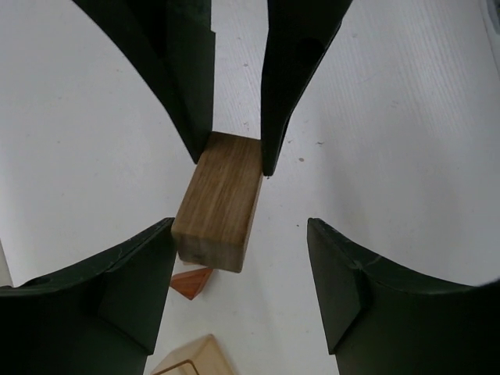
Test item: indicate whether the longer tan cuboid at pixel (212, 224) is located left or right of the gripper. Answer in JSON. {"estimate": "left"}
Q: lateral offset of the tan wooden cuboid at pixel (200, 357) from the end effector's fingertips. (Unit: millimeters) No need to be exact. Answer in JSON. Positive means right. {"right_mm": -54}
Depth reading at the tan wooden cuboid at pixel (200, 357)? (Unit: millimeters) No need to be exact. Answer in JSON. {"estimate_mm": 351}
